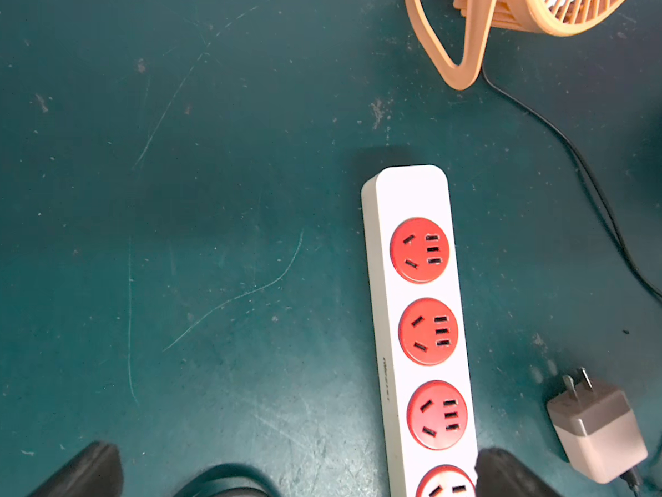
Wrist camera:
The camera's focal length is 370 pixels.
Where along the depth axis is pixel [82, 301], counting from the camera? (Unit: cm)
approximately 20.6 centimeters
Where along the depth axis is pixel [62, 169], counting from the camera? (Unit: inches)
approximately 8.2 inches
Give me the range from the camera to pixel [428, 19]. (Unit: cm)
approximately 26.9 centimeters
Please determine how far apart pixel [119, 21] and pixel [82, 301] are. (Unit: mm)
approximately 163 millimeters
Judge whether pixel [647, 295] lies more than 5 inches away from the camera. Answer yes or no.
yes
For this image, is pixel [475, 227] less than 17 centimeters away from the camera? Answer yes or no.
no
